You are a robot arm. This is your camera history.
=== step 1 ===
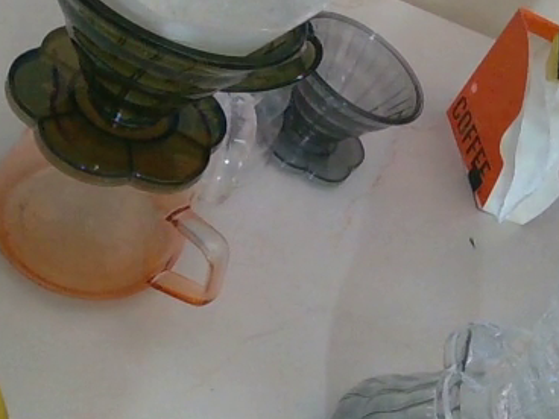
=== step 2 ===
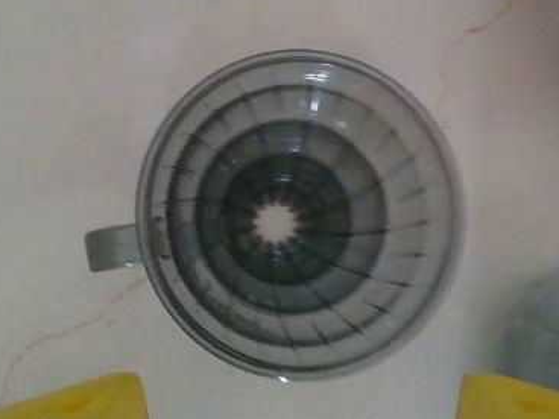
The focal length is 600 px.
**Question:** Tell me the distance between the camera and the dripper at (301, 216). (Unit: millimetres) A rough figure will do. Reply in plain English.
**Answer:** 267 millimeters.

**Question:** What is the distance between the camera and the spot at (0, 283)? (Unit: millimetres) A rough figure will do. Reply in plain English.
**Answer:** Its depth is about 257 millimeters.

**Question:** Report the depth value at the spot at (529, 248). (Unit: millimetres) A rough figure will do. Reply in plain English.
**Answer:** It's about 286 millimeters away.

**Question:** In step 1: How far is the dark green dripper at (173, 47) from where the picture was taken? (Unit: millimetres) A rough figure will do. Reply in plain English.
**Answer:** 189 millimeters from the camera.

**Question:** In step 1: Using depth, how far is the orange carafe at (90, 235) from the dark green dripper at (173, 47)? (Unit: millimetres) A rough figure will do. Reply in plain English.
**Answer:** 138 millimeters

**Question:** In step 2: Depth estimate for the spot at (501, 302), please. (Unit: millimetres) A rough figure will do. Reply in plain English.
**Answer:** Approximately 282 millimeters.

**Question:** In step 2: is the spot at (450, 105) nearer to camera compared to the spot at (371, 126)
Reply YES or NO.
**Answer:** NO

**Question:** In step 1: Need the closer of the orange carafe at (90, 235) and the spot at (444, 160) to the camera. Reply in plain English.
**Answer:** Pretty sure it's the orange carafe at (90, 235).

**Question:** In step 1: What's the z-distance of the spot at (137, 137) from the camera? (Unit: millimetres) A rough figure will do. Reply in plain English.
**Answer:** 258 millimeters from the camera.

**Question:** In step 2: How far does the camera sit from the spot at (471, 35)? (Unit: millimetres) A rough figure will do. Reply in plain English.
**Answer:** 291 millimeters, roughly.

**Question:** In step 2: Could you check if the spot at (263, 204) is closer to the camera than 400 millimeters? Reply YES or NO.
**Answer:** YES

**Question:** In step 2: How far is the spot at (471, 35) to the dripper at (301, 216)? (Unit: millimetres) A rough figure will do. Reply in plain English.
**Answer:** The distance is about 126 millimeters.

